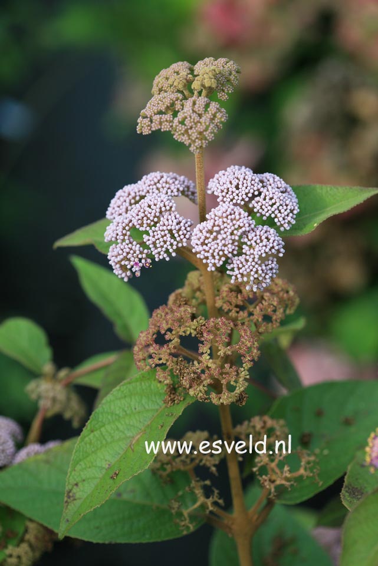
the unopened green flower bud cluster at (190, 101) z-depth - 50 centimeters
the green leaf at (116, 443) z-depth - 51 centimeters
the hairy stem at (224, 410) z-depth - 54 centimeters
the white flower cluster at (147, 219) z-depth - 51 centimeters
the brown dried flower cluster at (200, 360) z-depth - 51 centimeters
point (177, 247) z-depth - 51 centimeters
